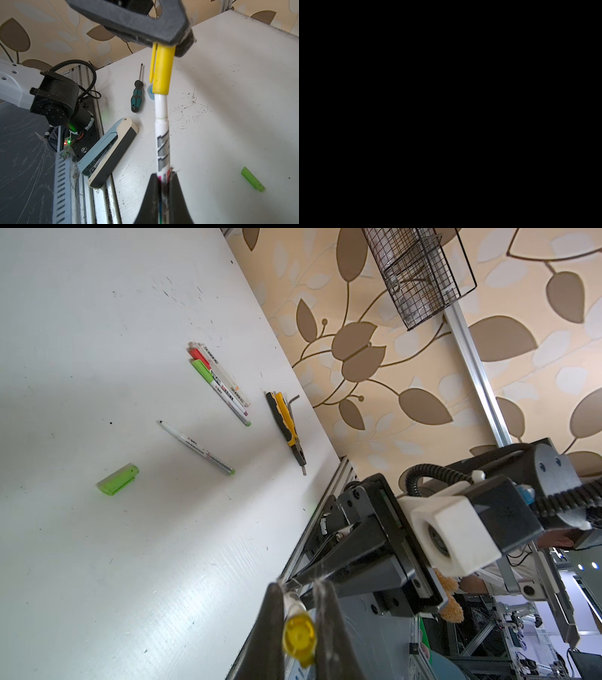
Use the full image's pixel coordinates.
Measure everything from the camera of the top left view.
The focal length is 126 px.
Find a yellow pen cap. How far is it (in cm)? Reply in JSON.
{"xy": [161, 69], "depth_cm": 8.0}
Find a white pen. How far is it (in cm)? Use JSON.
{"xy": [162, 136], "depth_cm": 8.8}
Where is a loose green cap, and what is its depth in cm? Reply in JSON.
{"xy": [252, 179], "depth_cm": 23.6}
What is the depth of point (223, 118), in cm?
31.8
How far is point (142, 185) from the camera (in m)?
0.267
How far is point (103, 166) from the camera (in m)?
0.261
